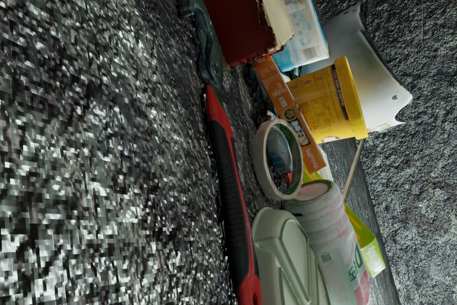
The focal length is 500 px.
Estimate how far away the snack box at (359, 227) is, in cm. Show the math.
Opposite edges: (305, 167), (380, 272)
True span ≈ 17.4 cm
Span in pixels = √((380 − 305)² + (272 − 167)²) = 129 px
Depth = focal length × true span ÷ span in pixels = 500 × 17.4 ÷ 129 = 67.4 cm
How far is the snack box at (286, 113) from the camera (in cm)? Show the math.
Opposite edges: (261, 57), (318, 171)
True span ≈ 15.7 cm
Span in pixels = √((318 − 261)² + (171 − 57)²) = 127 px
Depth = focal length × true span ÷ span in pixels = 500 × 15.7 ÷ 127 = 61.8 cm
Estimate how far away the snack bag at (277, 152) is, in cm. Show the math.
Opposite edges: (276, 115), (277, 188)
True span ≈ 8.4 cm
Span in pixels = √((277 − 276)² + (188 − 115)²) = 73 px
Depth = focal length × true span ÷ span in pixels = 500 × 8.4 ÷ 73 = 57.5 cm
